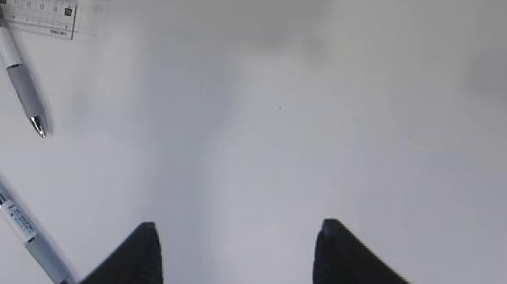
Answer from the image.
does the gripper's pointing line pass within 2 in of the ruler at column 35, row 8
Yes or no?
No.

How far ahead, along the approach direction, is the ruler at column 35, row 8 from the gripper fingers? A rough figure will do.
24 cm.

